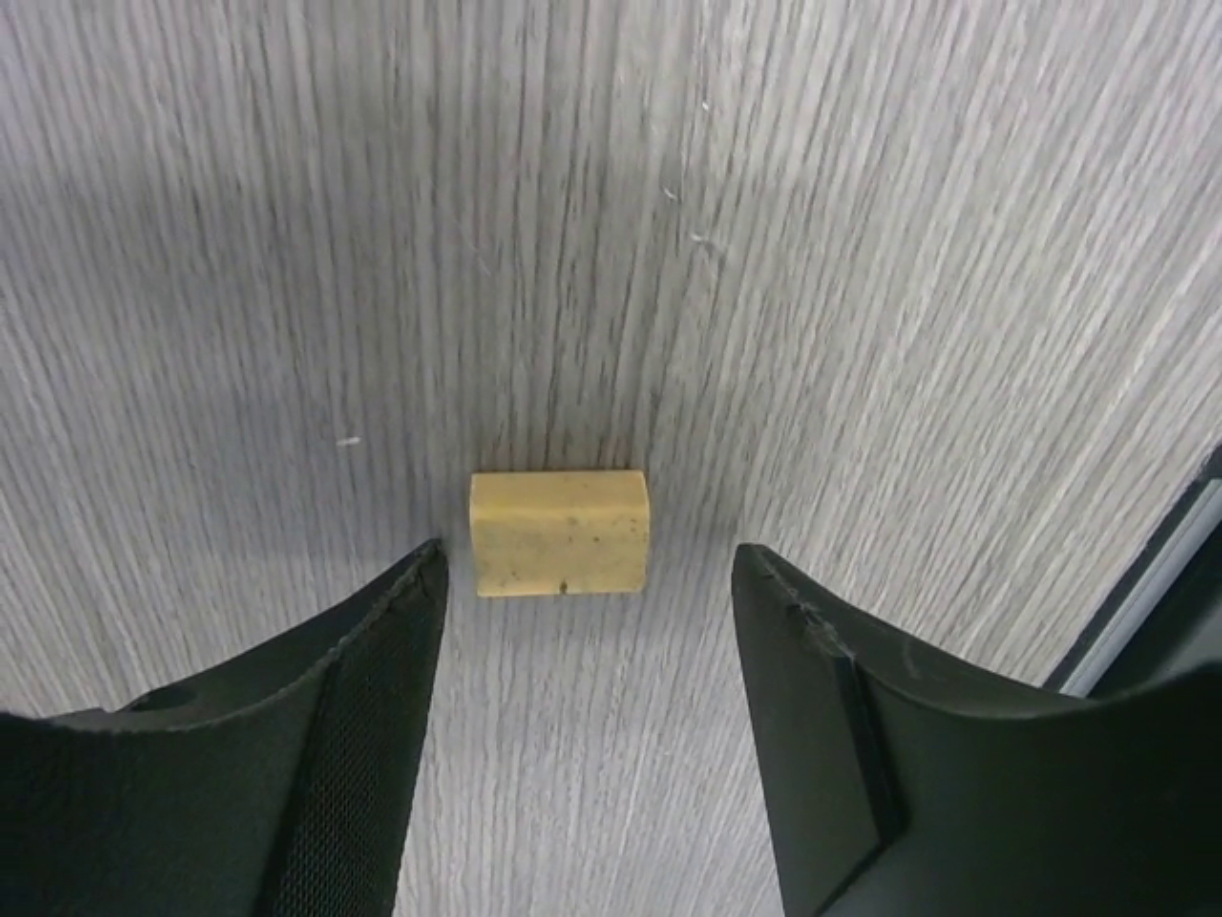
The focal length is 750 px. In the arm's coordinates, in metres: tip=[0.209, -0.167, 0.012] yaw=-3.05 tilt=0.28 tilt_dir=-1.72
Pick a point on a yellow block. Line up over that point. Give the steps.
Yellow block: at (554, 533)
Where the gripper would land: (595, 554)
Offset right in the image ≈ -0.008 m
Offset up in the image ≈ 0.013 m
Image right, in the arm's axes = (cos(yaw), sin(yaw)) = (cos(-3.05), sin(-3.05)) = (-0.996, -0.091)
Image up, in the arm's axes = (-sin(yaw), cos(yaw)) = (0.091, -0.996)
Move = offset right × image right + offset up × image up = -0.008 × (-0.996, -0.091) + 0.013 × (0.091, -0.996) = (0.009, -0.012) m
Goal = tip + move = (0.209, -0.167) + (0.009, -0.012) = (0.218, -0.179) m
Length of the move = √(0.009² + (-0.012)²) = 0.015 m
Lined up to begin with (within 0.02 m)? 0.015 < 0.02, so yes
